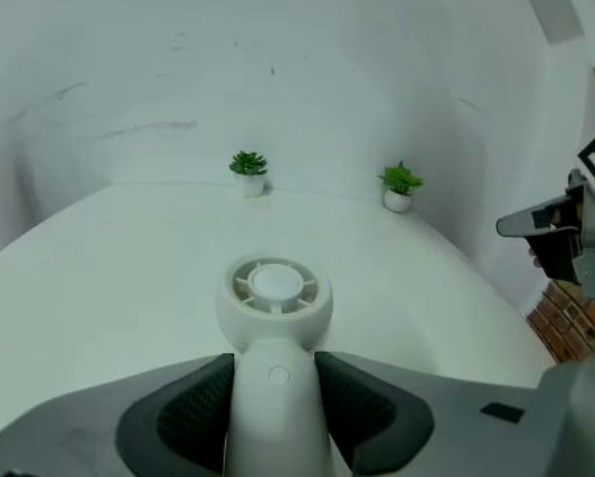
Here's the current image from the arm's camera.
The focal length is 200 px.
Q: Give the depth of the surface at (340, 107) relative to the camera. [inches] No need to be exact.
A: 15 in.
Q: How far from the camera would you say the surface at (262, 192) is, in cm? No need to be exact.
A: 42 cm.
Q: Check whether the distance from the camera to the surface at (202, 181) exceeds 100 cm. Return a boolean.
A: False
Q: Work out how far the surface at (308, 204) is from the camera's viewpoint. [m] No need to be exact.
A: 0.39 m.
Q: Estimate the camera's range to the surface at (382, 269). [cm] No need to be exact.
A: 23 cm.
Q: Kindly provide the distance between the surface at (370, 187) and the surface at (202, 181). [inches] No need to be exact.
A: 15 in.
